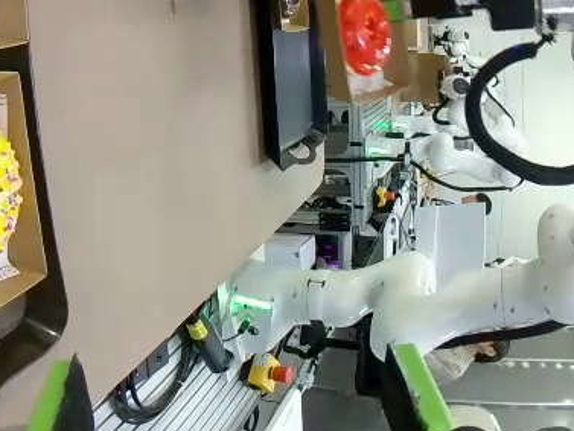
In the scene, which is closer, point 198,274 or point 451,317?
point 198,274

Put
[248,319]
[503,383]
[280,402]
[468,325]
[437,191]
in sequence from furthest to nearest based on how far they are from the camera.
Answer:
1. [503,383]
2. [437,191]
3. [280,402]
4. [248,319]
5. [468,325]

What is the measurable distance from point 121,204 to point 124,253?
47mm

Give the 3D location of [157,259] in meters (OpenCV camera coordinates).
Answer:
(-0.135, 0.047, 0.565)

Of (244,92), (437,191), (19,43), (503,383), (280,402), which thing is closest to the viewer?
(19,43)

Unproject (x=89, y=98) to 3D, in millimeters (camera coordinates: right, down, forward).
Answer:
(-168, -98, 439)

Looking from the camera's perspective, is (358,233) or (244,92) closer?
(244,92)

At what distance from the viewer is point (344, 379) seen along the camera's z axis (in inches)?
161.22

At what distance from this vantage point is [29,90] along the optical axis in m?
0.337

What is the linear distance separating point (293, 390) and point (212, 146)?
0.888 m

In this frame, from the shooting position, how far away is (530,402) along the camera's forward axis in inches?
155.24

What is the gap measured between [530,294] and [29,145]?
0.748 metres

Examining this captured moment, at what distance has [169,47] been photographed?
1.824 feet

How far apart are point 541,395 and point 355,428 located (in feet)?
5.052

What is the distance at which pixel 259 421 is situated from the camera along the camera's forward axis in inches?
49.31

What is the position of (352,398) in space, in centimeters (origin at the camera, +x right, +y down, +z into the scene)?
(52.1, 143.9, 416.0)

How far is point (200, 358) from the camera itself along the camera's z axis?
3.236ft

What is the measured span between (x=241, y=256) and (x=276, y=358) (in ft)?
1.690

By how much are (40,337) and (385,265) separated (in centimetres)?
79.6

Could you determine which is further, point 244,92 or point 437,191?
point 437,191

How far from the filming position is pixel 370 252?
341.8 centimetres

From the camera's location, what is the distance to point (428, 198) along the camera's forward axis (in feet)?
9.565

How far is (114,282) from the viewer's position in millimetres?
495
